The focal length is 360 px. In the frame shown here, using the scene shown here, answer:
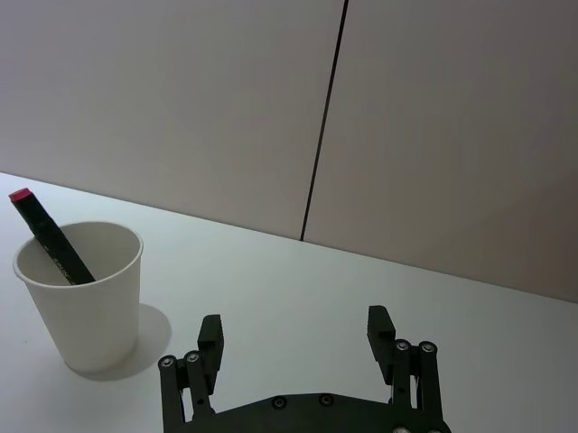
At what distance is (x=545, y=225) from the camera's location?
20.75 inches

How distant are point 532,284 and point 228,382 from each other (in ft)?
1.674

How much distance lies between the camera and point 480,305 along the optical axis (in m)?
0.550

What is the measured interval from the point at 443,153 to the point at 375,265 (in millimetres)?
204

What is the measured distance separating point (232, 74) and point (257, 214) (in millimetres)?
224

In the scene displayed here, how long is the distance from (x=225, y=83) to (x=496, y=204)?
0.435 metres

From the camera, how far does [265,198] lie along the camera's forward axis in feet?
1.919

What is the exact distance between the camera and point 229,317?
449 mm

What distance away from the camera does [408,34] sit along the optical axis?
43.9cm

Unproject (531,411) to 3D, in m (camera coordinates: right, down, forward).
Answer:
(0.287, 0.233, 0.419)

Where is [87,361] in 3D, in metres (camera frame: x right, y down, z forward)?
(-0.199, 0.142, 0.344)

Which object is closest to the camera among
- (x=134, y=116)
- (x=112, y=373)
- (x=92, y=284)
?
(x=92, y=284)

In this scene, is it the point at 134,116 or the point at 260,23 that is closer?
the point at 260,23

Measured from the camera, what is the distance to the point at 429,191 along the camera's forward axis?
533 millimetres

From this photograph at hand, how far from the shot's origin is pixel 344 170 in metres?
0.539

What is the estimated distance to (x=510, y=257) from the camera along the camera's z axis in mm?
563

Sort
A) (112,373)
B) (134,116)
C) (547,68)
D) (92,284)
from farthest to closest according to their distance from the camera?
(134,116) → (547,68) → (112,373) → (92,284)

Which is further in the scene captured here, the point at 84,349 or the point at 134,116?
the point at 134,116

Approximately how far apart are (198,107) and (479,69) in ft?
1.267

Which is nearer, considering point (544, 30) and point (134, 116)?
point (544, 30)

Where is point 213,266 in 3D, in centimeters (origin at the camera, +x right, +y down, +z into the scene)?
(-11.3, 7.4, 52.2)

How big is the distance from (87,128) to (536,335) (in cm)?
76.9

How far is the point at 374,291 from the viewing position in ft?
1.759
